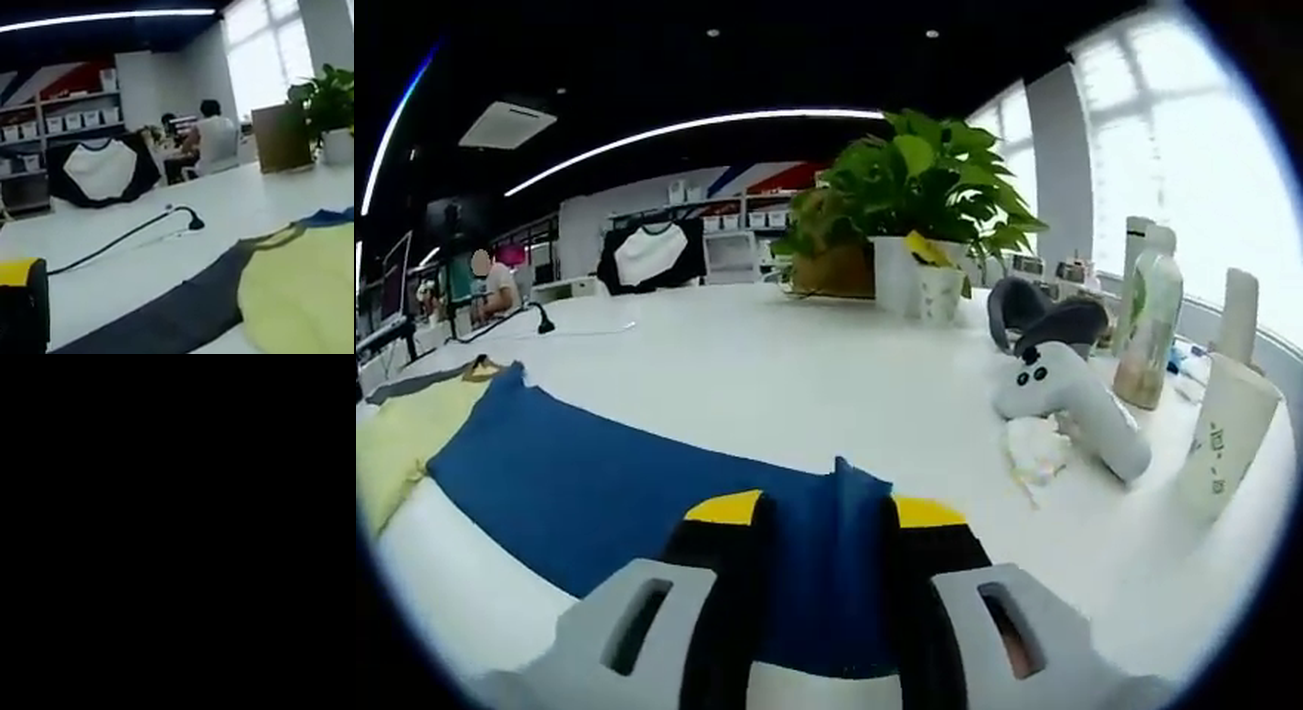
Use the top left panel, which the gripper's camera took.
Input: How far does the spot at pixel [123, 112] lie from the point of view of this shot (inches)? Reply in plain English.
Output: Relative to the camera, the spot at pixel [123, 112] sits at a depth of 205.5 in.
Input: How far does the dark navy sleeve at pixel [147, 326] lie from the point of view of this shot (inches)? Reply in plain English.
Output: Relative to the camera, the dark navy sleeve at pixel [147, 326] sits at a depth of 14.4 in.
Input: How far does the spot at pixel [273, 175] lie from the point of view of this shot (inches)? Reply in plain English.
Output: Relative to the camera, the spot at pixel [273, 175] sits at a depth of 43.6 in.
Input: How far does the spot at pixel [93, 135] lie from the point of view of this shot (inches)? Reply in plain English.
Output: Relative to the camera, the spot at pixel [93, 135] sits at a depth of 197.5 in.
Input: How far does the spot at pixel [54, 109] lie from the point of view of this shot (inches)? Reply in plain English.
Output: Relative to the camera, the spot at pixel [54, 109] sits at a depth of 191.6 in.
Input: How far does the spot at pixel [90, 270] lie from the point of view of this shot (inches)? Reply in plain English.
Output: Relative to the camera, the spot at pixel [90, 270] sits at a depth of 22.6 in.
